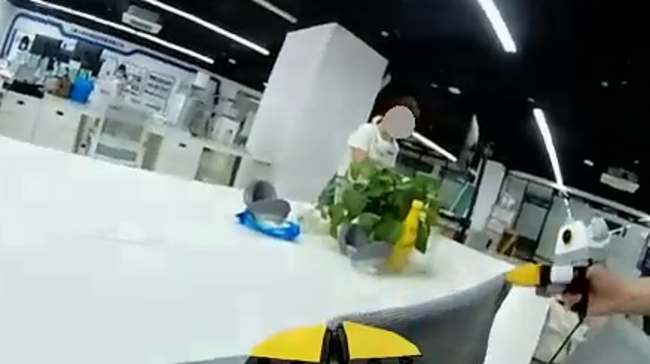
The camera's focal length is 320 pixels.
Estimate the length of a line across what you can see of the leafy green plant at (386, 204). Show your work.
True size: about 36.5 cm
Opposite edges: (321, 193), (437, 213)
Size in pixels = sqrt((437 - 321)^2 + (213 - 193)^2) = 118 px
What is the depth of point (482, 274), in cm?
118.0
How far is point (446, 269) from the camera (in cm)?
107.4
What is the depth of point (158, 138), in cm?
240.0
